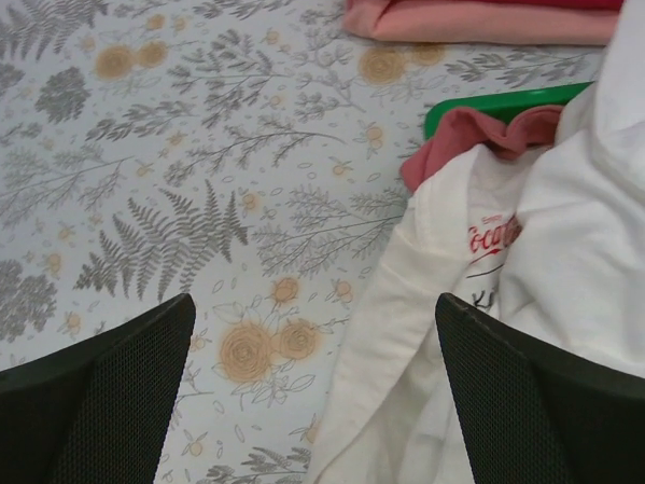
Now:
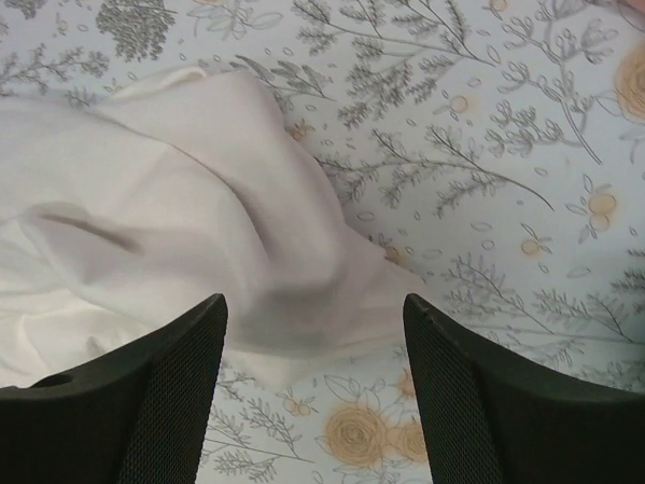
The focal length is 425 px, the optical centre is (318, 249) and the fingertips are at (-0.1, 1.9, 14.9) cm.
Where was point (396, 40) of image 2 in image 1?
[232, 76]
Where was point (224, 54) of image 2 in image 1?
[124, 105]
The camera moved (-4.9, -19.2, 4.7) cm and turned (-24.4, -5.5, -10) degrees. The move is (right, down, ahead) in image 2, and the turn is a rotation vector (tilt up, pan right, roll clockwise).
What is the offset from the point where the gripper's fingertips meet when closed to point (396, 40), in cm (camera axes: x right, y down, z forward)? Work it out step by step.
Match in image 1: (232, 76)
Lens distortion: small
With the camera's turn undone = (232, 76) rotated by (24.4, 5.5, 10) degrees = (313, -209)
Disparity in y = -209 - 40 = -249 px
Pixels from centre = -209 - 249 = -458 px
Depth = (focal length * move down - pixels from centre * move ahead) / disparity = (425 * (-19.2) - (-458) * 4.7) / (-249) = (-8160 - (-2152.6)) / (-249) = -6007.4 / (-249) = 24.1 cm
Right of the camera: about 4.5 cm
Down from the camera: about -12.0 cm
Offset = (right, down, depth) - fingertips = (4.5, -12.0, 24.1) - (-0.1, 1.9, 14.9) = (4.6, -13.9, 9.2) cm
Would closing now pinch that exact spot? no
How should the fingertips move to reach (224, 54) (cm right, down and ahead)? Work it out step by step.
Match in image 1: (124, 105)
Lens distortion: small
With the camera's turn undone = (124, 105) rotated by (24.4, 5.5, 10) degrees = (174, -177)
Disparity in y = -177 - 54 = -231 px
Pixels from centre = -177 - 249 = -426 px
Depth = (focal length * move down - pixels from centre * move ahead) / disparity = (425 * (-19.2) - (-426) * 4.7) / (-231) = (-8160 - (-2002.2)) / (-231) = -6157.8 / (-231) = 26.7 cm
Right of the camera = (x - centre x) * depth / focal length = (224 - 318) * 26.7 / 425 = -5.9 cm
Down from the camera = (y - centre y) * depth / focal length = (54 - 249) * 26.7 / 425 = -12.3 cm
Offset = (right, down, depth) - fingertips = (-5.9, -12.3, 26.7) - (-0.1, 1.9, 14.9) = (-5.8, -14.2, 11.8) cm
Would closing now pinch that exact spot? no
